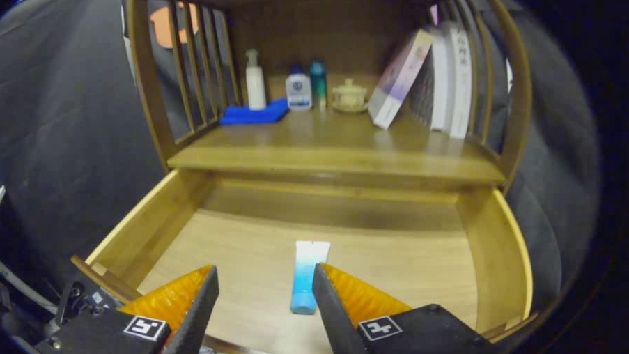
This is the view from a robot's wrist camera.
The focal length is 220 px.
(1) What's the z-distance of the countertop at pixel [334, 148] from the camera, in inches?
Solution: 13.0 inches
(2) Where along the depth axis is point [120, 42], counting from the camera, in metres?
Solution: 0.562 metres
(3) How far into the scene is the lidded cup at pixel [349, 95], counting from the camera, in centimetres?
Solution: 47.0 centimetres
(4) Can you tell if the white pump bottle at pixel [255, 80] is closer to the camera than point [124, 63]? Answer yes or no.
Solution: yes
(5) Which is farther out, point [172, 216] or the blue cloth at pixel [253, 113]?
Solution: the blue cloth at pixel [253, 113]
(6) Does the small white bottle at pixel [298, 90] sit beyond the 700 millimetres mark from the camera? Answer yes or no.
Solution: no
